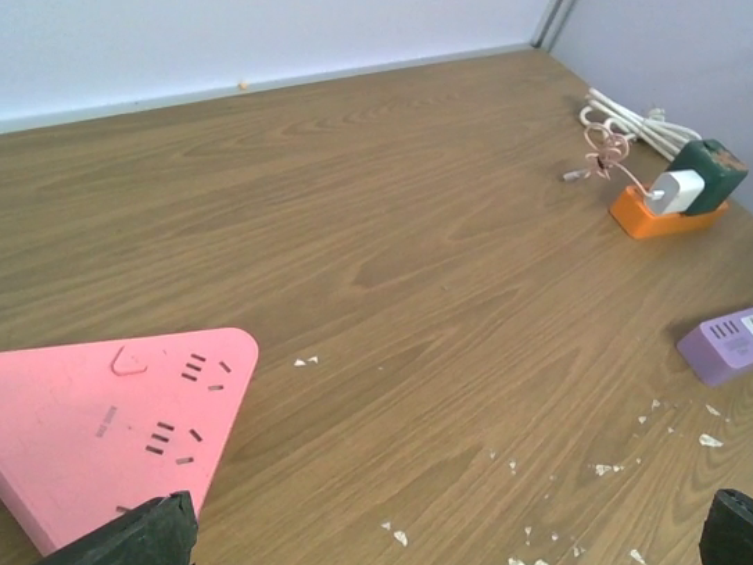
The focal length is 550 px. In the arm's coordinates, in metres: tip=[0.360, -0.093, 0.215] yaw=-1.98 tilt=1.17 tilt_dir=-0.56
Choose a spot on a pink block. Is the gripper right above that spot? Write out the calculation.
Pink block: at (113, 425)
Where the gripper would land: below the picture
Error right in the picture ≈ -0.103 m
Error up in the picture ≈ 0.092 m
Picture right, in the arm's axes = (cos(yaw), sin(yaw)) = (cos(-1.98), sin(-1.98)) = (-0.398, -0.917)
Picture up, in the arm's axes = (-sin(yaw), cos(yaw)) = (0.917, -0.398)
Move = error right · picture right + error up · picture up = -0.103 · (-0.398, -0.917) + 0.092 · (0.917, -0.398) = (0.125, 0.058) m
Goal = tip + move = (0.360, -0.093) + (0.125, 0.058) = (0.485, -0.035) m
Length of the move = √(0.125² + 0.058²) = 0.138 m
Lined up (within 0.02 m)? 0.138 ≥ 0.02, so no
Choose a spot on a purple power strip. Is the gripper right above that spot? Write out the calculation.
Purple power strip: at (731, 344)
Where the gripper would land: below the picture
Error right in the picture ≈ 0.326 m
Error up in the picture ≈ 0.255 m
Picture right, in the arm's axes = (cos(yaw), sin(yaw)) = (cos(-1.98), sin(-1.98)) = (-0.398, -0.917)
Picture up, in the arm's axes = (-sin(yaw), cos(yaw)) = (0.917, -0.398)
Move = error right · picture right + error up · picture up = 0.326 · (-0.398, -0.917) + 0.255 · (0.917, -0.398) = (0.104, -0.400) m
Goal = tip + move = (0.360, -0.093) + (0.104, -0.400) = (0.464, -0.493) m
Length of the move = √(0.104² + (-0.400)²) = 0.413 m
Lined up (within 0.02 m)? 0.413 ≥ 0.02, so no
